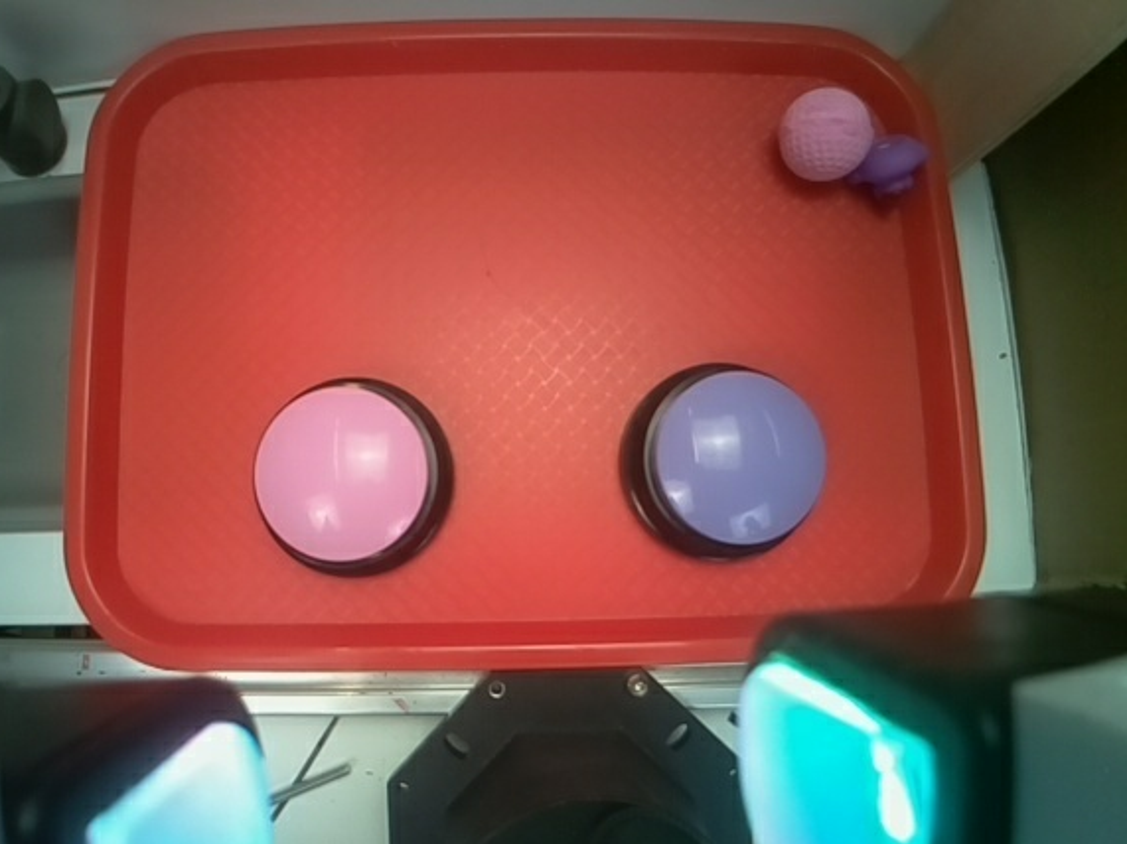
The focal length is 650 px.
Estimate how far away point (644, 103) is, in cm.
32.2
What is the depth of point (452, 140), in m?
0.32
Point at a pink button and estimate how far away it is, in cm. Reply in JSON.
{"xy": [346, 476], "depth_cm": 26.3}
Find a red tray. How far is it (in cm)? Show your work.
Location: (504, 215)
Opposite edges: (73, 357), (966, 333)
Size in the image = sqrt((966 - 73)^2 + (357 - 333)^2) = 893 px
Actual size: about 42.2 cm
Distance = focal length * actual size / size in the image = 650 * 42.2 / 893 = 30.7 cm
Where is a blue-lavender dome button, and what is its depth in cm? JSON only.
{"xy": [735, 458], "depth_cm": 26.8}
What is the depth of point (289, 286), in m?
0.31
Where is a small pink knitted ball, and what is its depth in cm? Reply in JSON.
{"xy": [827, 131], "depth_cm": 28.7}
